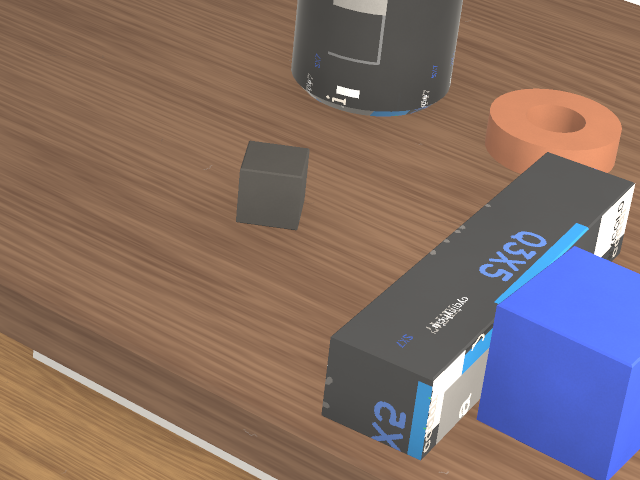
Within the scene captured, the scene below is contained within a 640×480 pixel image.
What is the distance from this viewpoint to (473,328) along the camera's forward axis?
2.184 feet

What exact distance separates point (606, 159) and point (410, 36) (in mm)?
121

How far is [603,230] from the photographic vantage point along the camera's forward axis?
0.77 meters

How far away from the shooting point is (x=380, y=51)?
2.883 feet

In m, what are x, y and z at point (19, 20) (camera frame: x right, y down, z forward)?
(-0.174, -0.127, 0.967)

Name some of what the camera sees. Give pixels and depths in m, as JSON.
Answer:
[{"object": "block", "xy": [272, 185], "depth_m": 0.783}]

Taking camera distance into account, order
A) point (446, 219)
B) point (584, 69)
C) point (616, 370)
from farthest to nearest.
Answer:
1. point (584, 69)
2. point (446, 219)
3. point (616, 370)

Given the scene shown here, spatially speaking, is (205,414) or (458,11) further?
(458,11)

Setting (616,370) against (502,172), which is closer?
(616,370)

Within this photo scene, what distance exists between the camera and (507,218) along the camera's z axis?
2.438 ft

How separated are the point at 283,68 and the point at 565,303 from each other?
0.34 metres

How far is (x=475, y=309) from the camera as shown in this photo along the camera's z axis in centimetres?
67.8

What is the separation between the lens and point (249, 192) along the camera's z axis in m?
0.79

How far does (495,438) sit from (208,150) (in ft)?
0.84

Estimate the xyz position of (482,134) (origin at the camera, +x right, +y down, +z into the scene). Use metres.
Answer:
(0.088, -0.057, 0.899)

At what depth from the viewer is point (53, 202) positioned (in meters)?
0.80

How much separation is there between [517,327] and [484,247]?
0.08 metres

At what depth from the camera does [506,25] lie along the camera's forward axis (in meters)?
1.03
